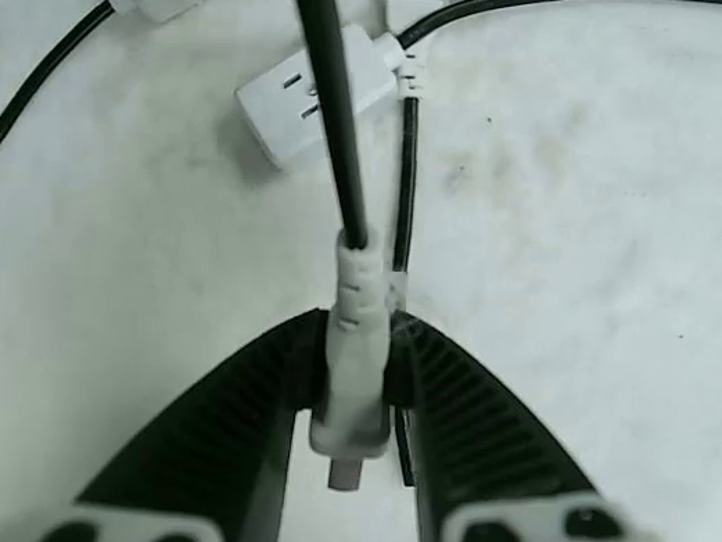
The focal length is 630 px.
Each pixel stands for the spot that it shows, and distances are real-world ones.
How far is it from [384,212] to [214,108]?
0.244 ft

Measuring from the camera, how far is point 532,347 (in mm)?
204

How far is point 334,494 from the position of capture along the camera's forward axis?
0.205 m

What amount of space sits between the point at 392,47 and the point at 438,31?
0.075ft

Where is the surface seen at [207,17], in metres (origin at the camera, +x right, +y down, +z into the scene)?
(-0.058, -0.095, 0.233)

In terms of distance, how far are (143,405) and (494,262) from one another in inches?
5.00

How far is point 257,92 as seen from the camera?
204mm

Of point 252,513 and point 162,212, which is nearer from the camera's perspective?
point 252,513

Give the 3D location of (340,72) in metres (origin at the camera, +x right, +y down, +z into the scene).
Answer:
(-0.003, -0.027, 0.083)

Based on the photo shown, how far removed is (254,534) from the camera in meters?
0.087

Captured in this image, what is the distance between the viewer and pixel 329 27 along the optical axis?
0.252ft

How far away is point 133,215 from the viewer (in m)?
0.226

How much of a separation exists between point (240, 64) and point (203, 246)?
69mm

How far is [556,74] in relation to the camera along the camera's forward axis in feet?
0.705

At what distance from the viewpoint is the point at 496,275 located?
20.9 cm

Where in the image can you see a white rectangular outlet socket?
(311, 99)

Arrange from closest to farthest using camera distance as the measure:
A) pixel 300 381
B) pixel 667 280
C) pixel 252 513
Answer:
pixel 252 513 → pixel 300 381 → pixel 667 280

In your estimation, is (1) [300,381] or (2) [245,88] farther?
(2) [245,88]

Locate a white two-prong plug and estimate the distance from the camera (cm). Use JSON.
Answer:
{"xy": [352, 381], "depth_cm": 12.1}
